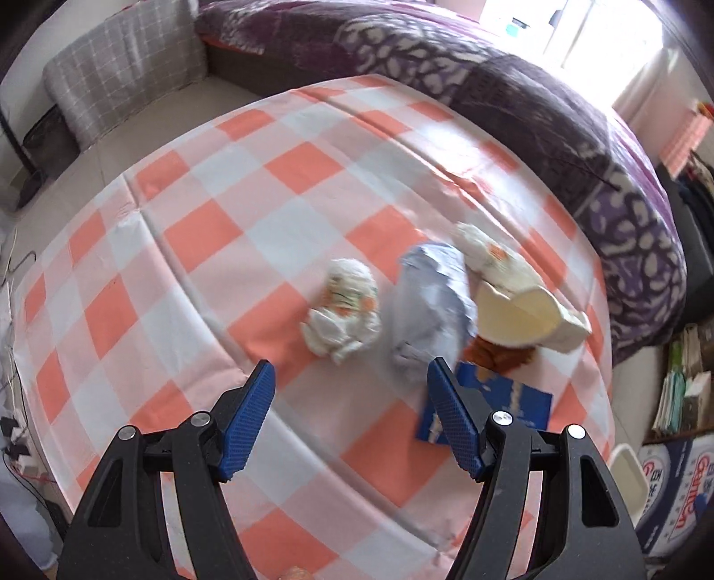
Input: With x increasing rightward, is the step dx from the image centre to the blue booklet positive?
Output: yes
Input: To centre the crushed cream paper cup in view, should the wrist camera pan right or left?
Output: right
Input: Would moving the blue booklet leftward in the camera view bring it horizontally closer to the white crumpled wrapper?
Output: yes
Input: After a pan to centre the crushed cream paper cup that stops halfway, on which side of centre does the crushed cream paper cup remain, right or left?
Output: right
